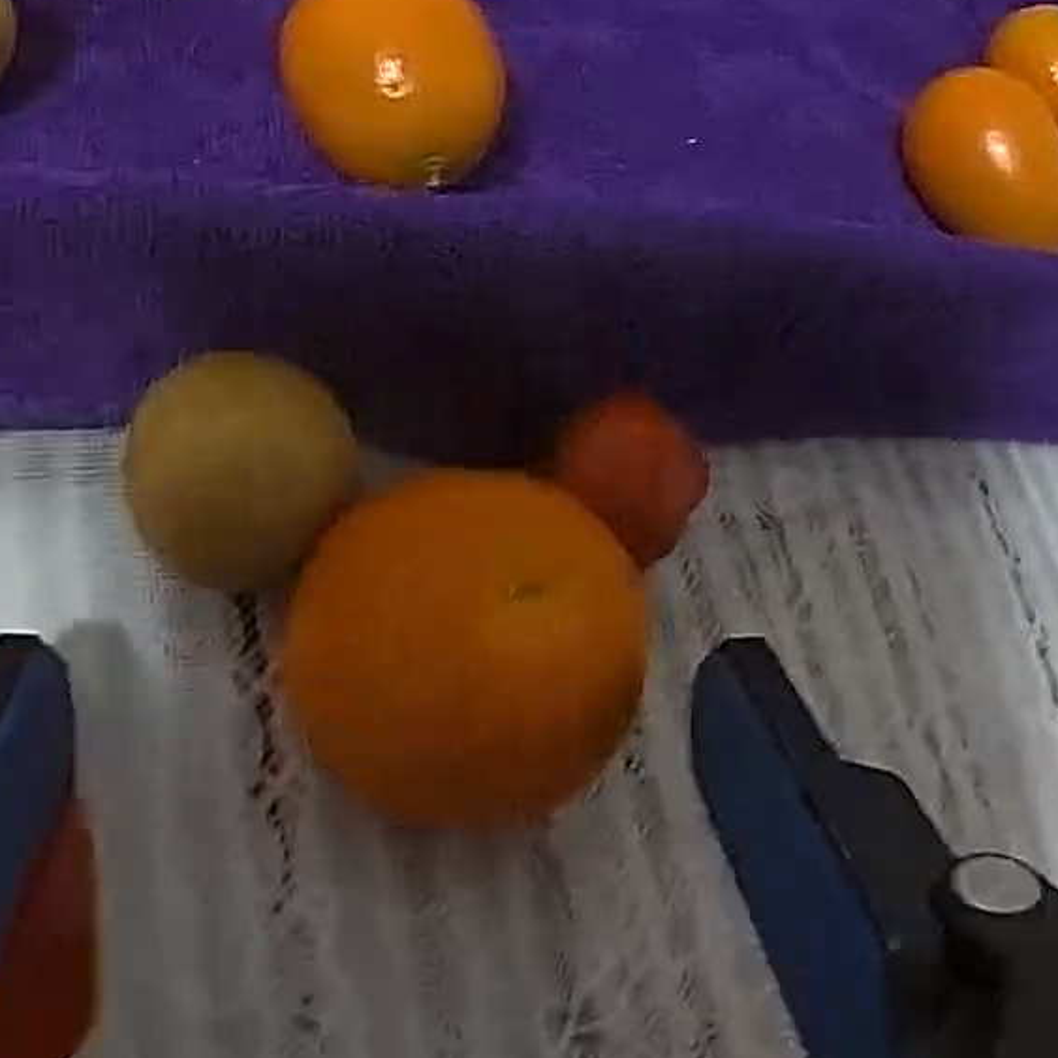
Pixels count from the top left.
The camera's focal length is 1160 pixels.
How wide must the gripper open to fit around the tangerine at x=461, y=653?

3.8 centimetres

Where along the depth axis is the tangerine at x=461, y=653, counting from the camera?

10.8 centimetres

